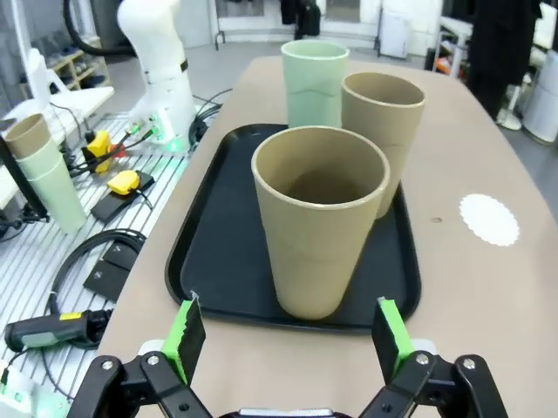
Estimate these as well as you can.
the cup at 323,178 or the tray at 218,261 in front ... the cup
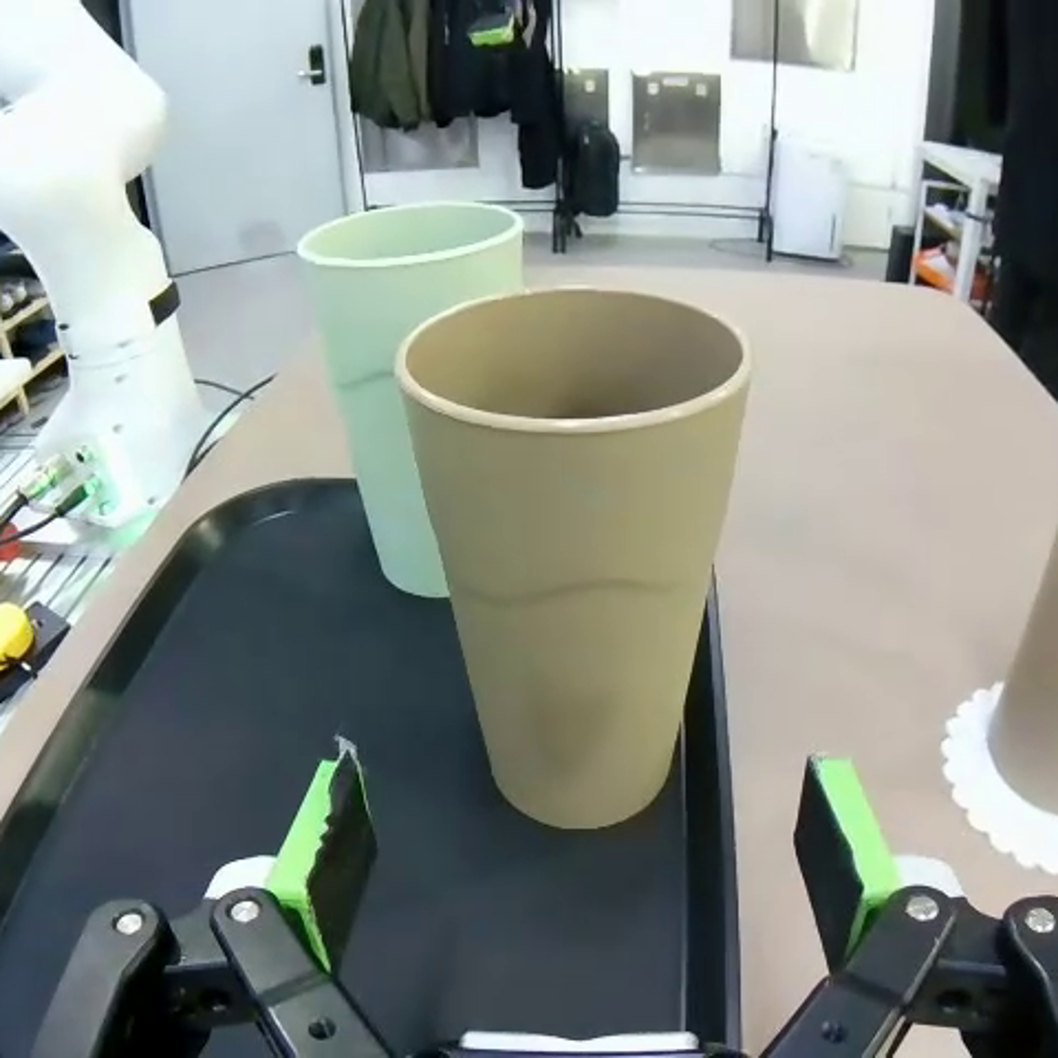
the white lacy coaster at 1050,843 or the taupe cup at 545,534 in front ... the taupe cup
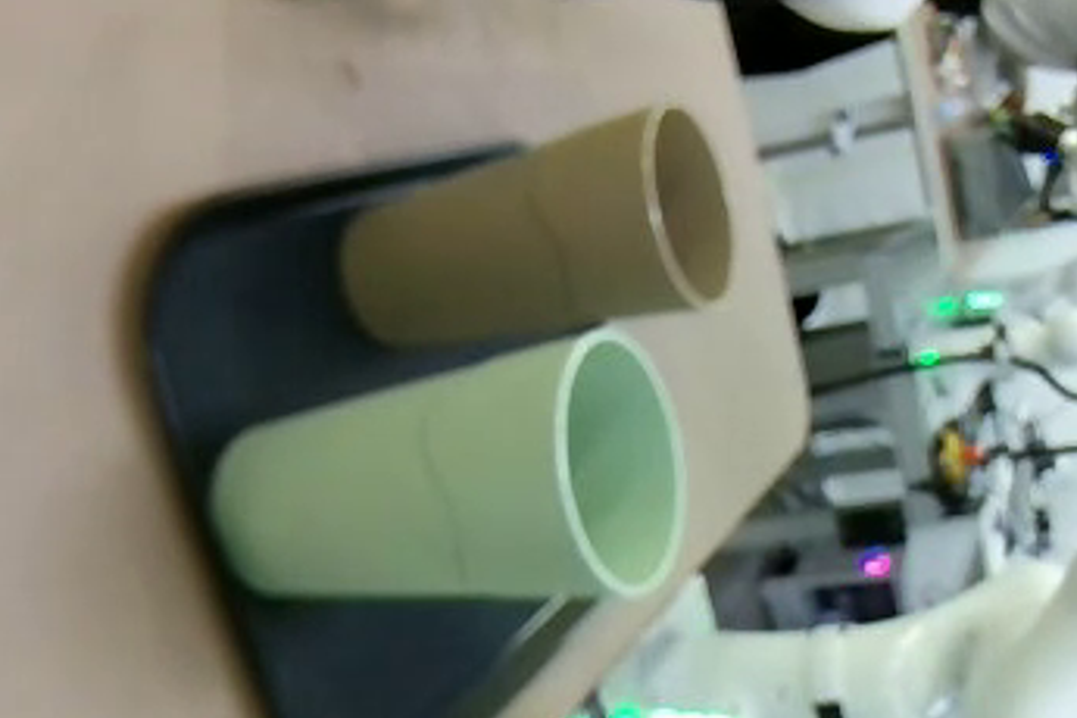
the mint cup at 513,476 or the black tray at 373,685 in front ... the mint cup
